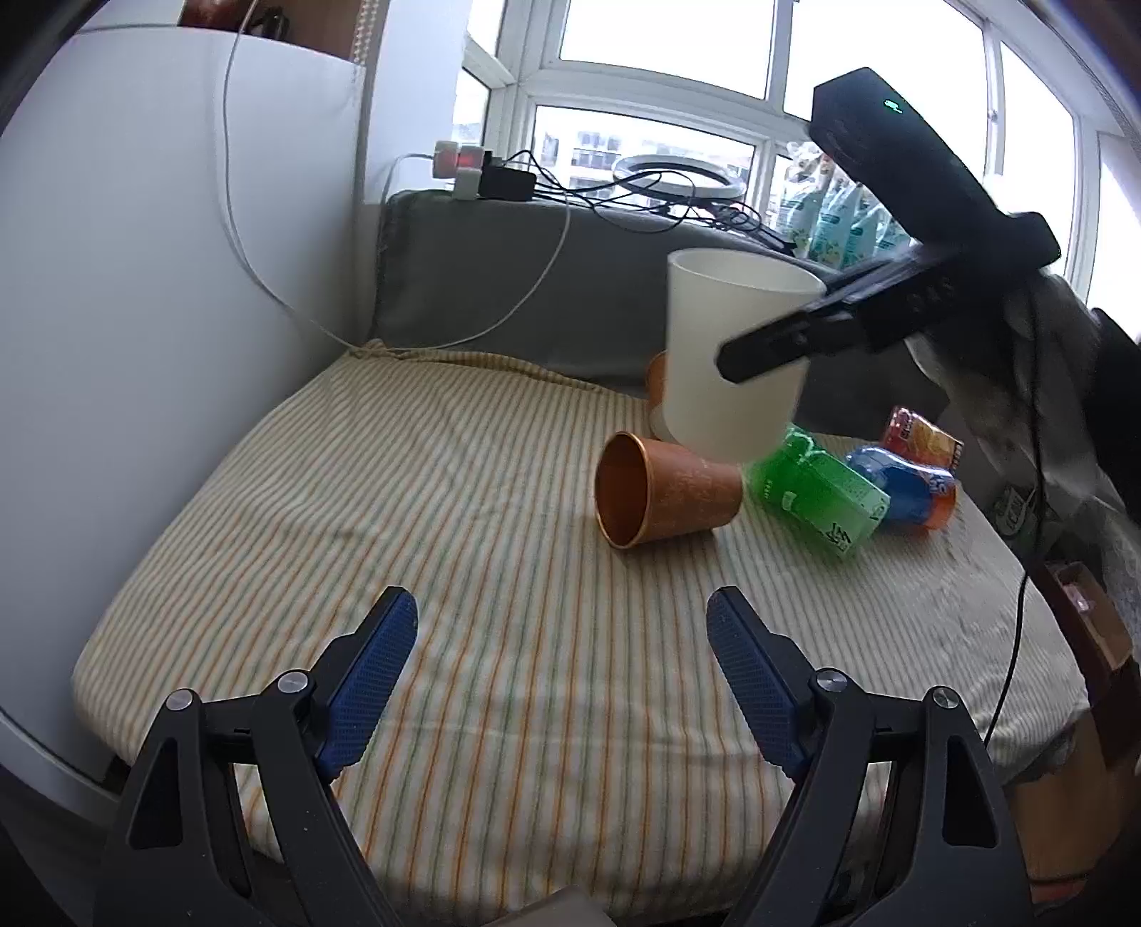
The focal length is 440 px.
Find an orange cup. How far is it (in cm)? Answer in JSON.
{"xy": [655, 490], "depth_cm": 24.9}
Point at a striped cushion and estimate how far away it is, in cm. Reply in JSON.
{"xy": [564, 735], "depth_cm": 17.5}
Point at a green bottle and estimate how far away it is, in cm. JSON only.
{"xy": [802, 480], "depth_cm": 30.2}
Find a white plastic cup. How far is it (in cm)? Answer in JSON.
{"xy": [722, 294], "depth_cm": 16.2}
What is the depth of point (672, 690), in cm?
20.0
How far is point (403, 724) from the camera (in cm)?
16.6
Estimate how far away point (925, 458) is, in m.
0.35
